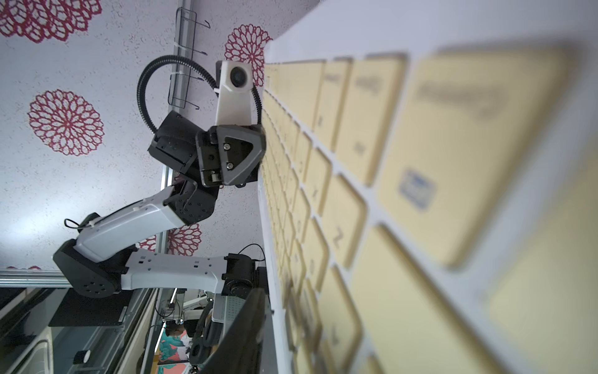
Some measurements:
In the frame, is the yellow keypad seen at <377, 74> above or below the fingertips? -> above
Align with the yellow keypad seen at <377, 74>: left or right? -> right
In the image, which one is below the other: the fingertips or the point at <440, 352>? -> the point at <440, 352>
